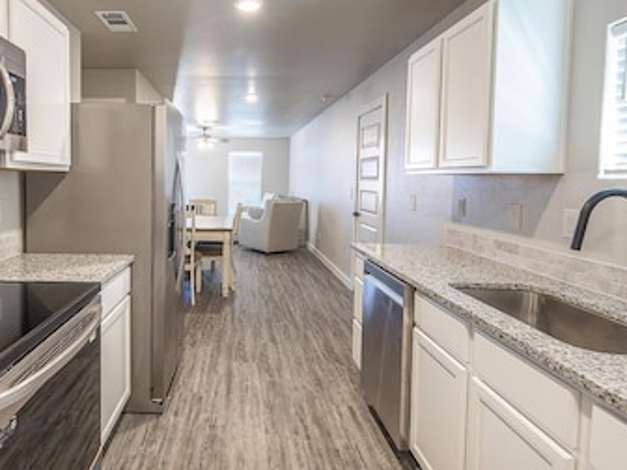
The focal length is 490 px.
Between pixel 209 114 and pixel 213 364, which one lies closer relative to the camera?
pixel 213 364

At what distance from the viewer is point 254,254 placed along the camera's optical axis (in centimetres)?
876

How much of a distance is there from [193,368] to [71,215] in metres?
1.46

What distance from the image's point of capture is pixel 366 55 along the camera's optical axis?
176 inches

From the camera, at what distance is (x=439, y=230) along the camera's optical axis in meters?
3.63

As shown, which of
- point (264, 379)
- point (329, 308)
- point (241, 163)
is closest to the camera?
point (264, 379)

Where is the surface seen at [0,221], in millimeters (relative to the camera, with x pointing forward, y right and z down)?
(2224, -1561, -70)

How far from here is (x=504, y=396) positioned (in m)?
1.59

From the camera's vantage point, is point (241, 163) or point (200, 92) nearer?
point (200, 92)

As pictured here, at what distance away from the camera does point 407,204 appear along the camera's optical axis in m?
4.32

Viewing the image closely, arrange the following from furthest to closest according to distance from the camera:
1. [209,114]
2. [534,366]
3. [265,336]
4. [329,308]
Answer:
[209,114]
[329,308]
[265,336]
[534,366]

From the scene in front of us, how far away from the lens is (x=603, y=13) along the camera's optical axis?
2.13 m

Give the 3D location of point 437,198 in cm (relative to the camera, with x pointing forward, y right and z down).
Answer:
(369, 84, -26)

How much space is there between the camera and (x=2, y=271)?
1.99m

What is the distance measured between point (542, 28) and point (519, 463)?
5.67 feet

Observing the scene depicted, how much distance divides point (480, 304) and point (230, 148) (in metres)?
10.4

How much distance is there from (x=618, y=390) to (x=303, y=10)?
283 cm

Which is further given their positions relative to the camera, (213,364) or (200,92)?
(200,92)

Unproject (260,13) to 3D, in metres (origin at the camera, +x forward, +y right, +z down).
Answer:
(3.25, -0.38, -1.48)

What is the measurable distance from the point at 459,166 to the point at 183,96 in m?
4.59

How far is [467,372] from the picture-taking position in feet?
6.01

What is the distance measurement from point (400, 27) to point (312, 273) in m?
4.18

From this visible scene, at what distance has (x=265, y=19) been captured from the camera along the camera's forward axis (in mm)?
3365
